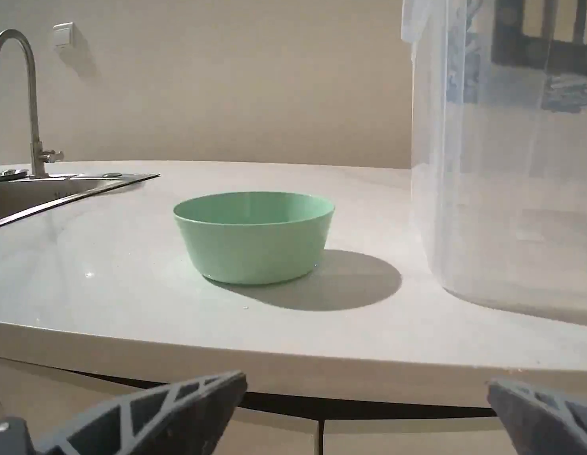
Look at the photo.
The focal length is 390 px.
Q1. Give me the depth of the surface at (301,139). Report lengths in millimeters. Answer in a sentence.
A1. In camera coordinates, the surface at (301,139) has a depth of 1195 millimeters.

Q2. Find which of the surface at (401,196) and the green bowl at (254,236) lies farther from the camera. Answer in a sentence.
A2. Of the surface at (401,196) and the green bowl at (254,236), the one sitting further away is the surface at (401,196).

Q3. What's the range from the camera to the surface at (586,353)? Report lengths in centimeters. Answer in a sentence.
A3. In camera coordinates, the surface at (586,353) has a depth of 16.9 centimeters.

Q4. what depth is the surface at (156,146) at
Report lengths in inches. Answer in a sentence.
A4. Measured from the camera, the surface at (156,146) is 51.0 inches away.

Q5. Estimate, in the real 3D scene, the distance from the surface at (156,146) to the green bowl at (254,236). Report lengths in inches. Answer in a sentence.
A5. The Euclidean distance from the surface at (156,146) to the green bowl at (254,236) measures 45.6 inches.

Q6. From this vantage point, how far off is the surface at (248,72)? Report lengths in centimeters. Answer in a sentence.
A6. The distance between the lens and the surface at (248,72) is 117.4 centimeters.

